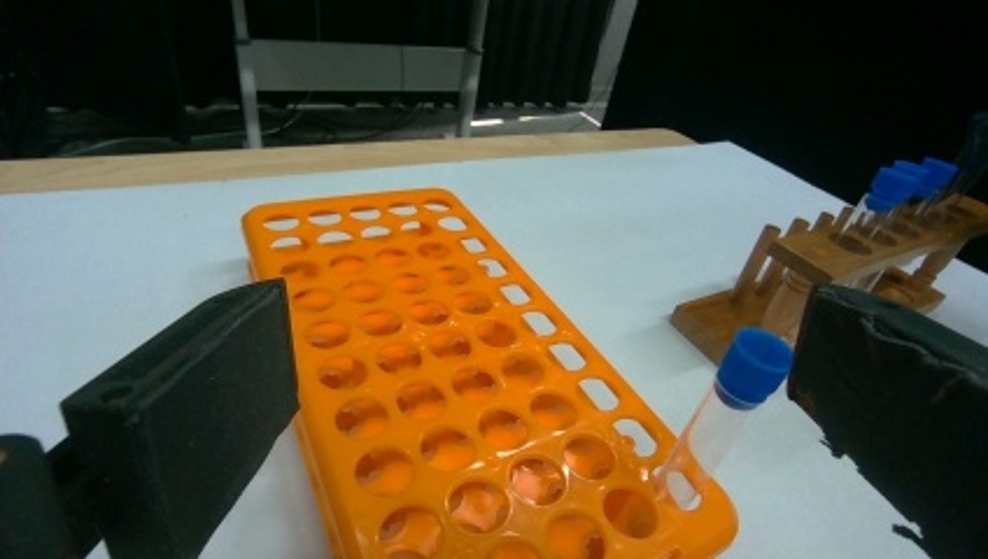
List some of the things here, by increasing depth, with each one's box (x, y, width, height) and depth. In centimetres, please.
1. test tube with blue cap: [655, 328, 137, 182], 13.2 cm
2. orange test tube rack: [242, 189, 494, 370], 18.6 cm
3. test tube with blue cap: [832, 168, 86, 86], 25.3 cm
4. test tube with blue cap: [911, 156, 47, 65], 28.0 cm
5. test tube with blue cap: [851, 161, 79, 130], 30.9 cm
6. wooden test tube rack: [671, 198, 317, 165], 33.4 cm

